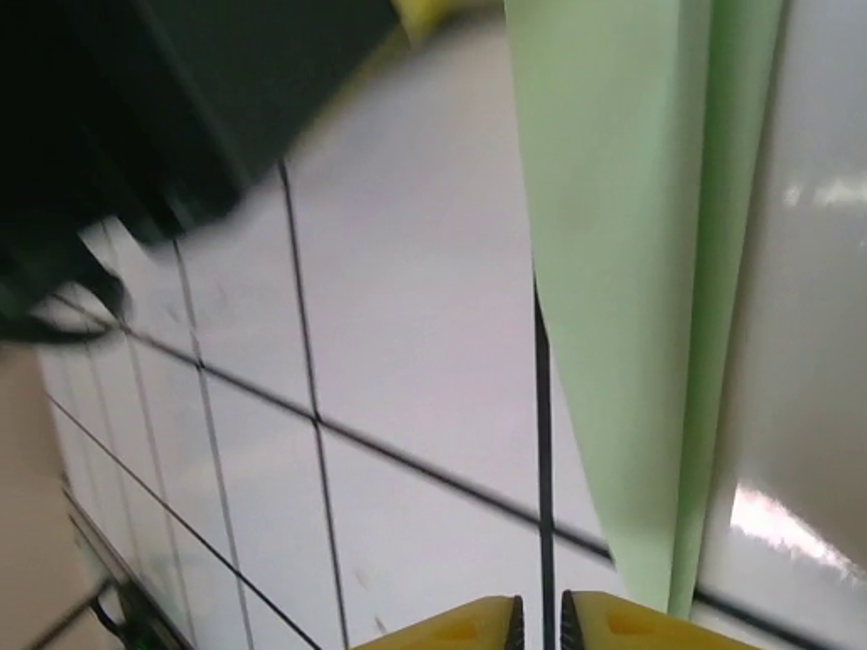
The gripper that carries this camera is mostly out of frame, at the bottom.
1. Would moving the gripper 9 cm in its pointing direction leave it still before the paper at pixel (623,274)? True or false?
false
2. how much to nudge the hand left or right for the paper at pixel (623,274)
(in centimetres)
right by 1.3 cm
